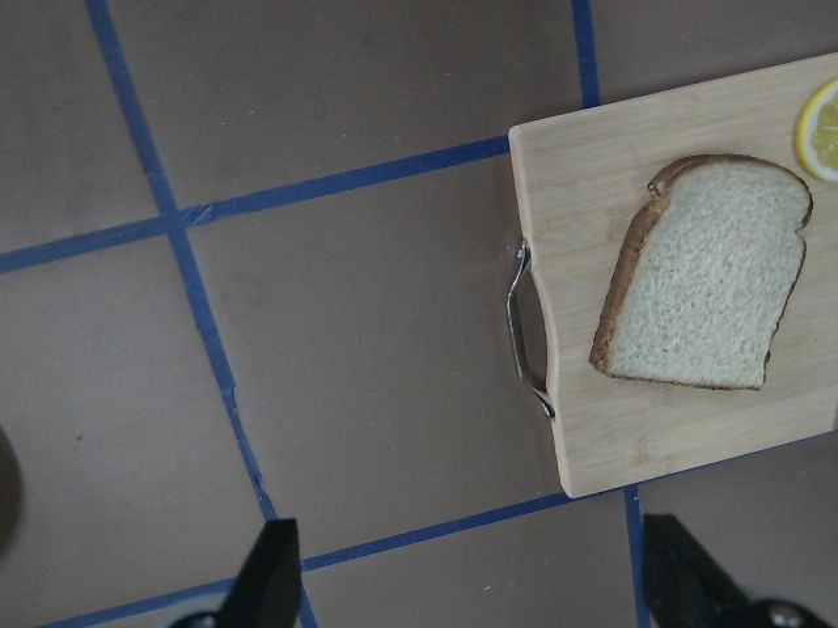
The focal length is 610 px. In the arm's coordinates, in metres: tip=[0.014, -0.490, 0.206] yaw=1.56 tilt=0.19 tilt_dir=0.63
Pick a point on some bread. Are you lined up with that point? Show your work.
Bread: at (714, 249)
Where the gripper would land: (402, 323)
Offset right in the image: about 0.173 m
Offset up in the image: about 0.041 m
Image right, in the arm's axes = (cos(yaw), sin(yaw)) = (cos(1.56), sin(1.56)) = (0.011, 1.000)
Image up, in the arm's axes = (-sin(yaw), cos(yaw)) = (-1.000, 0.011)
Move = offset right * image right + offset up * image up = 0.173 * (0.011, 1.000) + 0.041 * (-1.000, 0.011) = (-0.039, 0.173) m
New position = tip + move = (0.014, -0.490) + (-0.039, 0.173) = (-0.025, -0.317) m
Distance to move = sqrt((-0.039)^2 + 0.173^2) = 0.177 m
Lined up (within 0.02 m)? 0.177 >= 0.02, so no
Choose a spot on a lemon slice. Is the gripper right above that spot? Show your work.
Lemon slice: at (819, 121)
Where the gripper would land: (402, 323)
Offset right in the image: about 0.229 m
Offset up in the image: about 0.108 m
Image right, in the arm's axes = (cos(yaw), sin(yaw)) = (cos(1.56), sin(1.56)) = (0.011, 1.000)
Image up, in the arm's axes = (-sin(yaw), cos(yaw)) = (-1.000, 0.011)
Move = offset right * image right + offset up * image up = 0.229 * (0.011, 1.000) + 0.108 * (-1.000, 0.011) = (-0.105, 0.230) m
New position = tip + move = (0.014, -0.490) + (-0.105, 0.230) = (-0.091, -0.260) m
Distance to move = sqrt((-0.105)^2 + 0.230^2) = 0.253 m
Lined up (within 0.02 m)? 0.253 >= 0.02, so no
